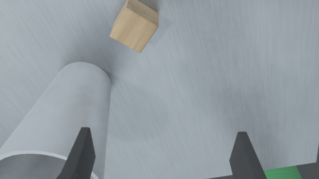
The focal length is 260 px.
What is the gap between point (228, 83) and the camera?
0.838ft

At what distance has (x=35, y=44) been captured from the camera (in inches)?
9.09

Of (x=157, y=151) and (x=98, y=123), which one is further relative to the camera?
(x=157, y=151)

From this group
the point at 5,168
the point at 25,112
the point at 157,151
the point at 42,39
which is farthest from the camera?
the point at 157,151

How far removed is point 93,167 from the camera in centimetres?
16.5

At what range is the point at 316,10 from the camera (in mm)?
209

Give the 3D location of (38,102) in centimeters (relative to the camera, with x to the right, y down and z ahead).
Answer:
(-9.1, 1.0, 19.7)

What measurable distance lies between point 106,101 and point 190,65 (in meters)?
0.084

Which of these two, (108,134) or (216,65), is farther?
(108,134)

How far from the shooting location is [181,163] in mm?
338

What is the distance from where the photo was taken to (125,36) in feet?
0.641

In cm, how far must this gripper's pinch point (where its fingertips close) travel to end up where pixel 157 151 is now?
20.4

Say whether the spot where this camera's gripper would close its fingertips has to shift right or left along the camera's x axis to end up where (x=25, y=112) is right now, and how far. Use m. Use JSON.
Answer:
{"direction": "left", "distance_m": 0.147}

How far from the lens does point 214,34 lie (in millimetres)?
223

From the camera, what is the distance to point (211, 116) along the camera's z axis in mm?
285

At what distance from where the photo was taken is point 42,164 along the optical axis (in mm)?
211

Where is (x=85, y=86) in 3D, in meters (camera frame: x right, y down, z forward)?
(-0.061, -0.003, 0.212)

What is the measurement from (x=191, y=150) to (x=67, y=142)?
7.56 inches

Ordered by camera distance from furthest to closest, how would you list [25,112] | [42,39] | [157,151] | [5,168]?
[157,151] > [25,112] > [42,39] > [5,168]

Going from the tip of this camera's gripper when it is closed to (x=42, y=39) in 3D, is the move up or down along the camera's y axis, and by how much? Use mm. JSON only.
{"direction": "up", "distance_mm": 71}

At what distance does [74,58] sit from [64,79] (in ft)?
0.105

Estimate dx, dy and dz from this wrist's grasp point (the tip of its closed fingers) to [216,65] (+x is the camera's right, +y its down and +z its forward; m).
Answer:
(0.051, -0.049, 0.118)

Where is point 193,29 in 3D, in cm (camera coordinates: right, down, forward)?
(2.8, -5.1, 22.0)

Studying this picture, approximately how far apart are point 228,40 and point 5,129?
0.863ft

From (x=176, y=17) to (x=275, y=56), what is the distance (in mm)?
98

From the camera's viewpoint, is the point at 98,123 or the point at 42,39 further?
the point at 42,39
